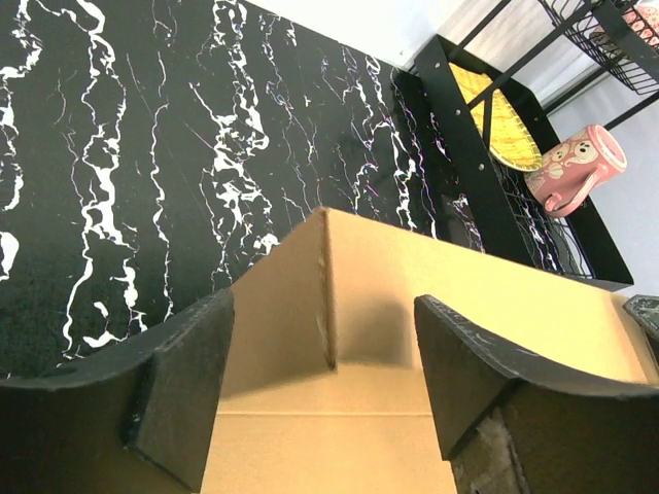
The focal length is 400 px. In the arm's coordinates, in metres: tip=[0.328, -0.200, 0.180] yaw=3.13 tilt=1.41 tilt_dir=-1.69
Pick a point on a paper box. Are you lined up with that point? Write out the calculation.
Paper box: at (323, 412)
Going straight down, the gripper lands at: (325, 302)
Gap right in the picture ≈ 0.104 m
Gap up in the picture ≈ -0.012 m
Picture right, in the arm's axes = (cos(yaw), sin(yaw)) = (cos(3.13), sin(3.13)) = (-1.000, 0.012)
Picture up, in the arm's axes = (-sin(yaw), cos(yaw)) = (-0.012, -1.000)
Move = gap right × picture right + gap up × picture up = 0.104 × (-1.000, 0.012) + (-0.012) × (-0.012, -1.000) = (-0.104, 0.013) m
Goal = tip + move = (0.328, -0.200) + (-0.104, 0.013) = (0.224, -0.187) m
Distance to move = √((-0.104)² + 0.013²) = 0.105 m
Lined up (within 0.02 m)? 0.105 ≥ 0.02, so no
